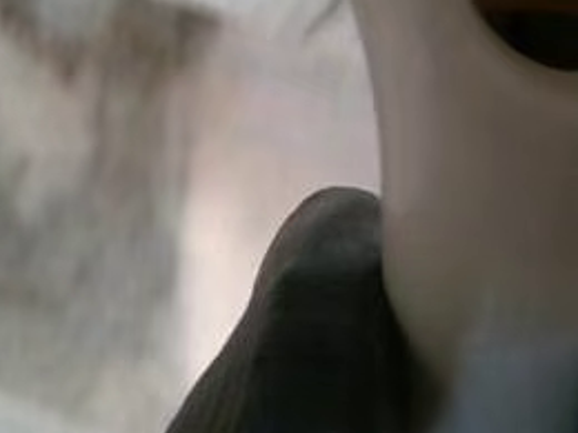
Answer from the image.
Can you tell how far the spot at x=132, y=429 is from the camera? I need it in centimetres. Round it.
Measured from the camera, the spot at x=132, y=429 is 70 centimetres away.
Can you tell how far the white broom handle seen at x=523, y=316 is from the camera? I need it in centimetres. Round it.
Measured from the camera, the white broom handle seen at x=523, y=316 is 7 centimetres away.
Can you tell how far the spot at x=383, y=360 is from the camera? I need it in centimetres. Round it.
Measured from the camera, the spot at x=383, y=360 is 7 centimetres away.
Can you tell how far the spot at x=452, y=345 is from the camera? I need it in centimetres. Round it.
Measured from the camera, the spot at x=452, y=345 is 7 centimetres away.
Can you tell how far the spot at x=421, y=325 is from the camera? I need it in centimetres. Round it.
Measured from the camera, the spot at x=421, y=325 is 7 centimetres away.
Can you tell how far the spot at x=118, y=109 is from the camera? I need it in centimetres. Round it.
Measured from the camera, the spot at x=118, y=109 is 69 centimetres away.
